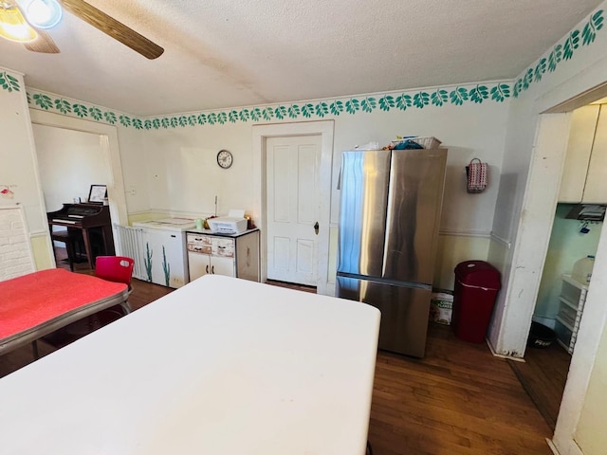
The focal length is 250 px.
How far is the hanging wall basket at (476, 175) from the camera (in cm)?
224.8
